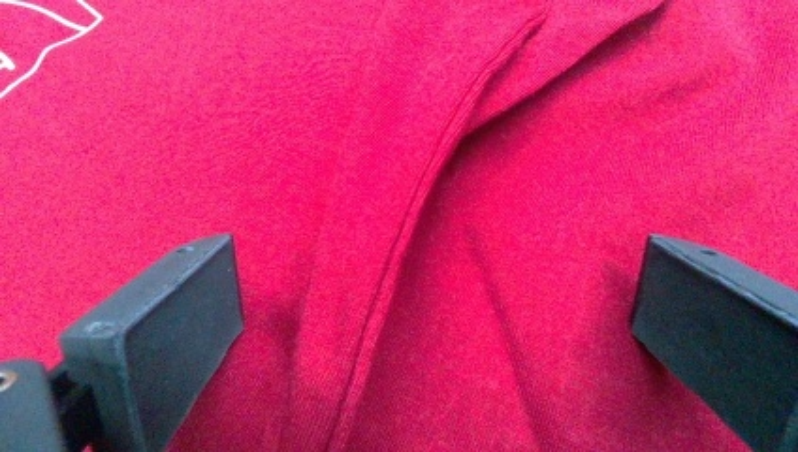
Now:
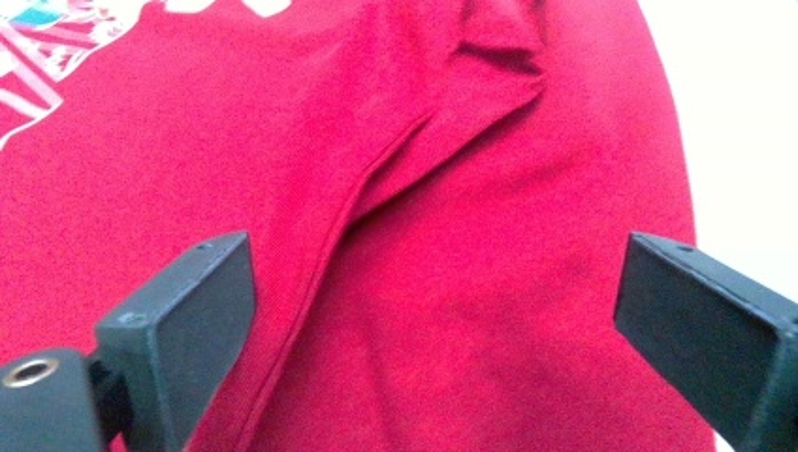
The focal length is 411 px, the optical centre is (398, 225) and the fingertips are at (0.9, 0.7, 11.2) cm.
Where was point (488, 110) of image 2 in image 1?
[606, 15]
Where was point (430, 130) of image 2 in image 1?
[541, 38]
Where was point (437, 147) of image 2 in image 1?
[551, 57]
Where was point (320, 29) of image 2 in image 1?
out of view
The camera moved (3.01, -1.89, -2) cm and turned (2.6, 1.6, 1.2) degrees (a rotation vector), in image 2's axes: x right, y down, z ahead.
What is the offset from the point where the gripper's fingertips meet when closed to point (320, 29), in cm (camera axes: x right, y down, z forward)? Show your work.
Same point in image 1: out of view, so can't triangulate
Estimated depth: about 18.3 cm
Right of the camera = (x - centre x) * depth / focal length = (320 - 398) * 18.3 / 411 = -3.5 cm
Down from the camera = (y - centre y) * depth / focal length = (29 - 225) * 18.3 / 411 = -8.7 cm
Offset = (right, down, depth) - fingertips = (-3.5, -8.7, 18.3) - (0.9, 0.7, 11.2) = (-4.4, -9.4, 7.1) cm
Between the fingers? no
